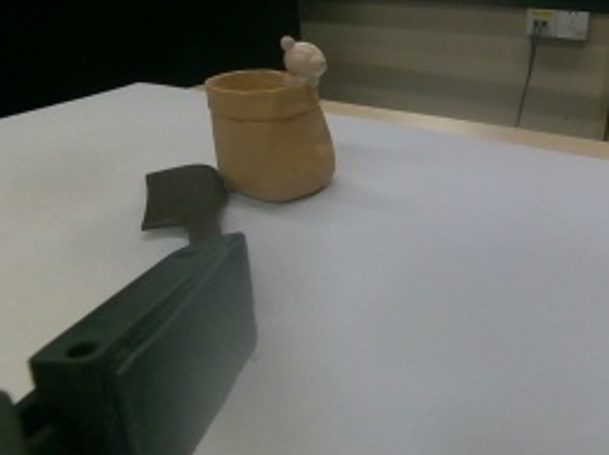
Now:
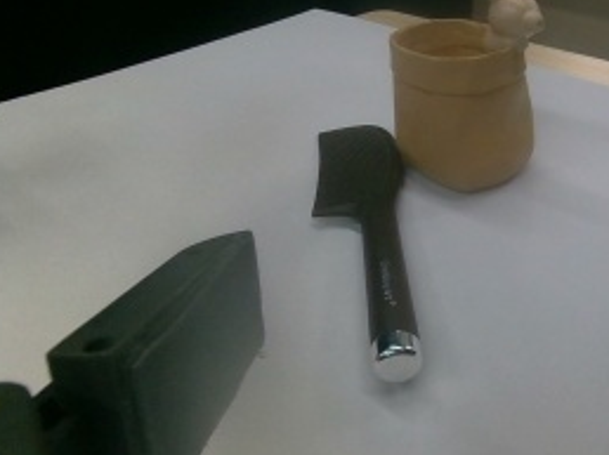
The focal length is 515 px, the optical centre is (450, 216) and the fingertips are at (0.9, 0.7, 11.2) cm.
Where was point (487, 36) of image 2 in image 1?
[286, 78]
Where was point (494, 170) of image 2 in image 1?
[302, 181]
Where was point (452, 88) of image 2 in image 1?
[259, 115]
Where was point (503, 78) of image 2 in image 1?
[302, 107]
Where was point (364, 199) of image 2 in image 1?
[190, 212]
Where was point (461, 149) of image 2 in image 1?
[272, 165]
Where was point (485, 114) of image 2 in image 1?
[289, 134]
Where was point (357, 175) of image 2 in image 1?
[184, 198]
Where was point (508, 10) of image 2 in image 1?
[298, 56]
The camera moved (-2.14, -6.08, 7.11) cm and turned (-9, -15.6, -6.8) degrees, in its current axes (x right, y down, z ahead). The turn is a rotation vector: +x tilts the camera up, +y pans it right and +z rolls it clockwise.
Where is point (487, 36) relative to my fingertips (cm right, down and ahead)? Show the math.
Match in image 1: (286, 78)
Lens distortion: small
Corrected for the turn = (286, 78) rotated by (9, 15.6, 6.8) degrees = (449, -16)
Disparity in y = -16 - 36 = -52 px
Pixels from centre = -16 - 216 = -232 px
Depth = (focal length × move down - pixels from centre × move ahead) / disparity = (515 × (-6.08) - (-232) × 7.11) / (-52) = (-3131.2 - (-1649.52)) / (-52) = -1481.68 / (-52) = 28.5 cm
Right of the camera = (x - centre x) × depth / focal length = (487 - 450) × 28.5 / 515 = 2.0 cm
Down from the camera = (y - centre y) × depth / focal length = (36 - 216) × 28.5 / 515 = -10.0 cm
From the fingertips = (right, down, depth) - fingertips = (2.0, -10.0, 28.5) - (0.9, 0.7, 11.2) = (1.1, -10.7, 17.3) cm
Between the fingers? no
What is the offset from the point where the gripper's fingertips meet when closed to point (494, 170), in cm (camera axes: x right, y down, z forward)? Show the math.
Match in image 1: (302, 181)
Lens distortion: small
Corrected for the turn = (302, 181) rotated by (9, 15.6, 6.8) degrees = (454, 92)
Disparity in y = 92 - 170 = -78 px
Pixels from centre = 92 - 216 = -124 px
Depth = (focal length × move down - pixels from centre × move ahead) / disparity = (515 × (-6.08) - (-124) × 7.11) / (-78) = (-3131.2 - (-881.64)) / (-78) = -2249.56 / (-78) = 28.8 cm
Right of the camera = (x - centre x) × depth / focal length = (494 - 450) × 28.8 / 515 = 2.5 cm
Down from the camera = (y - centre y) × depth / focal length = (170 - 216) × 28.8 / 515 = -2.6 cm
From the fingertips = (right, down, depth) - fingertips = (2.5, -2.6, 28.8) - (0.9, 0.7, 11.2) = (1.6, -3.3, 17.6) cm
Between the fingers? no
